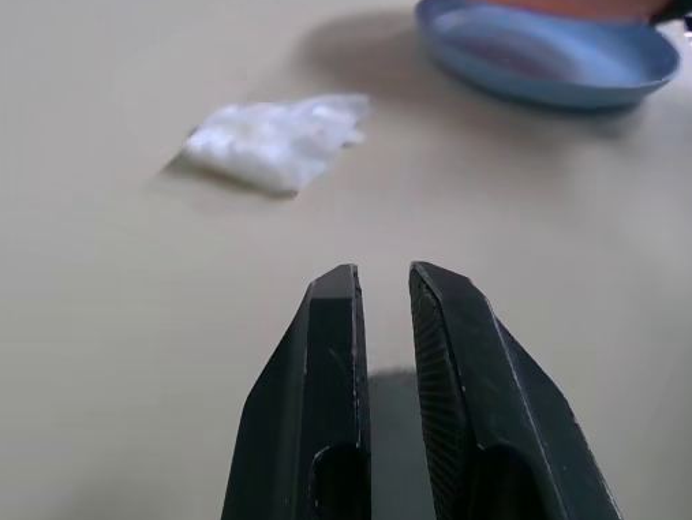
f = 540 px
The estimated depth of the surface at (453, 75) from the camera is thirty-six centimetres.
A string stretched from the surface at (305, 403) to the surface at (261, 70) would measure thirty-two centimetres.
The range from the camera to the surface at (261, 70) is thirty-four centimetres.
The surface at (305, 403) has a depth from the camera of six centimetres.
